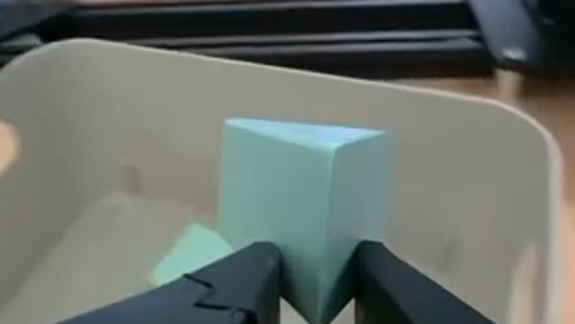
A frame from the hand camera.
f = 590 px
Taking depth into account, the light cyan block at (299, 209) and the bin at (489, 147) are 11.3 cm apart.
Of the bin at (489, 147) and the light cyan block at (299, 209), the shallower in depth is the light cyan block.
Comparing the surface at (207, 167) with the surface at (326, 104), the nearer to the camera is the surface at (326, 104).
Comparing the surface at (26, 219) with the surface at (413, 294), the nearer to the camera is the surface at (413, 294).
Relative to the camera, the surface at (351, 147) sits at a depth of 9.6 cm.
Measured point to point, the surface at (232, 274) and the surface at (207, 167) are 17.0 cm apart.
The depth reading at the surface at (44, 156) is 24.2 cm.
